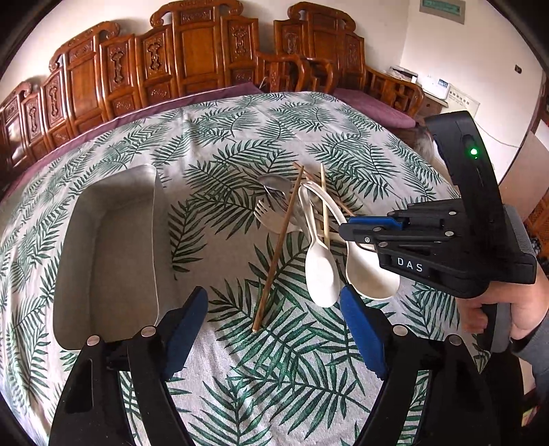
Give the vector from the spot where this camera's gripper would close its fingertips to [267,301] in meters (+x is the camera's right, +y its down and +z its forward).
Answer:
(-0.006, 0.026, 0.054)

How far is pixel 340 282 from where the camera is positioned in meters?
0.198

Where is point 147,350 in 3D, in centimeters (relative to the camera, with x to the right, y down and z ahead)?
(-4.8, 4.4, 6.1)

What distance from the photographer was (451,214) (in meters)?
0.133

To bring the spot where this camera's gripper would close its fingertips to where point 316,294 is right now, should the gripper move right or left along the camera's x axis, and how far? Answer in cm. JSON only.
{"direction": "right", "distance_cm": 3.8}

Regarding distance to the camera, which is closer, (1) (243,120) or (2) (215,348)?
(2) (215,348)

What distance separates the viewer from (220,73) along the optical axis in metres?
0.900

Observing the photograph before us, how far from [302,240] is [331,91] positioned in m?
0.760

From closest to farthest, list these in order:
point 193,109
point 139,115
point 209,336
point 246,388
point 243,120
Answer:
1. point 246,388
2. point 209,336
3. point 243,120
4. point 193,109
5. point 139,115

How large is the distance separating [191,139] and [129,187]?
6.84 inches

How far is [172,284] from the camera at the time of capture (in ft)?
0.575

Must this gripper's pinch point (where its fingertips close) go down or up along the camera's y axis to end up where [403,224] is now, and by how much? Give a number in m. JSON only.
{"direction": "up", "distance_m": 0.043}

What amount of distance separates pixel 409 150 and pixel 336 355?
1.611ft

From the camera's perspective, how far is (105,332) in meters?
0.141

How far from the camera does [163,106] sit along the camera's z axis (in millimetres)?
793

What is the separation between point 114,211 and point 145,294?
141 mm

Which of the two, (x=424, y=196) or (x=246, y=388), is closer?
(x=246, y=388)

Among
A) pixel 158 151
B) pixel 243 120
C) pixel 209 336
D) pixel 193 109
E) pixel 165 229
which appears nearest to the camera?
pixel 209 336

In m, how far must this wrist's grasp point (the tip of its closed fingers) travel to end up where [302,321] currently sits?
0.066

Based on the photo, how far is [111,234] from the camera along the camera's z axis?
210 millimetres

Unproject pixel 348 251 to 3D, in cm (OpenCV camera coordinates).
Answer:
(7.7, 1.9, 21.1)

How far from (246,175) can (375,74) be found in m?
1.458

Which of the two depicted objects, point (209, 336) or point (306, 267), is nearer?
point (209, 336)

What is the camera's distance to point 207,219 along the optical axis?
0.778 ft

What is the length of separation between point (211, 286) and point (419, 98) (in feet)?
4.541

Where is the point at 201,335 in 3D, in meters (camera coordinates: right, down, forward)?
(-0.063, 0.088, 0.159)

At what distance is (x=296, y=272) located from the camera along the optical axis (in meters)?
0.204
